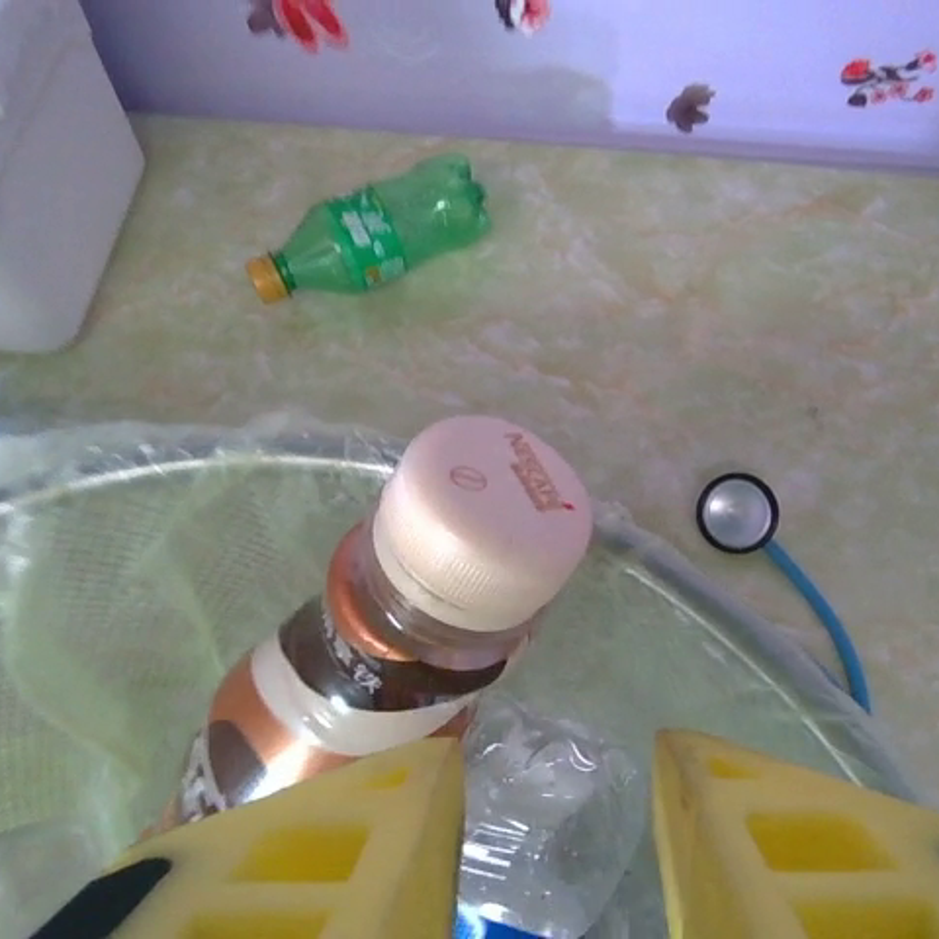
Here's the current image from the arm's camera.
With respect to the camera, is the brown Nescafe bottle at (441, 585) moved farther or closer when it's brought to the green bottle at (353, 243)?
Farther
In which horizontal direction in the image should the gripper be moved to line up with the brown Nescafe bottle at (441, 585)?
Left
Which lateral direction increases the gripper's distance from the green bottle at (353, 243)?
Right
i need to know: does the blue tube go farther from the camera or closer to the camera when it's moved to the brown Nescafe bottle at (441, 585)?
Closer
Getting the blue tube to the green bottle at (353, 243) means moving it which way on screen, right or left?
Left
In this photo, which way must the blue tube travel vertically to reach the green bottle at (353, 243): up or down?
Up
